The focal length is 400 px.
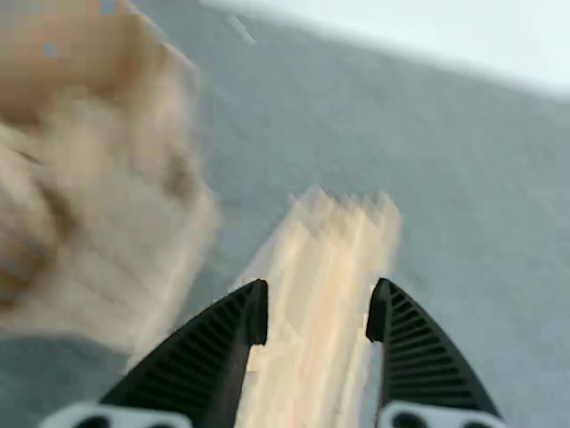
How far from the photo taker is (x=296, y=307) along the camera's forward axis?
304mm

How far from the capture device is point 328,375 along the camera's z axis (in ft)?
0.950

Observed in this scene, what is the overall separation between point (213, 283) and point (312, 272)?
7.6 cm

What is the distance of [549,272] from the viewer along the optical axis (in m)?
0.335

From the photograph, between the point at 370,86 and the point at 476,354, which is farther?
the point at 370,86

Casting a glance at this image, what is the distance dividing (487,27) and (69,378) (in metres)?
0.451

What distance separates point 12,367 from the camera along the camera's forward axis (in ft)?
0.888

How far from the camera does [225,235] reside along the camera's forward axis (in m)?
0.318

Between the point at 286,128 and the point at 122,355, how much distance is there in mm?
223

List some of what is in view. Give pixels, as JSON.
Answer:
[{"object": "basket", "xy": [81, 178]}]

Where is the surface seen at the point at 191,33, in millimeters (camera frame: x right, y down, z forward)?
(-102, -176, 392)

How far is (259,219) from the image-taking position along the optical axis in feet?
1.070

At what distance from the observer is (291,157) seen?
350 millimetres

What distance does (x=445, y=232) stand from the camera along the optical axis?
338 mm

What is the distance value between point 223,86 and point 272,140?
71 millimetres

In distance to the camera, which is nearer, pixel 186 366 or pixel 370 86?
pixel 186 366

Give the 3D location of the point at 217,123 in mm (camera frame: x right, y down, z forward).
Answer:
(-69, -80, 356)
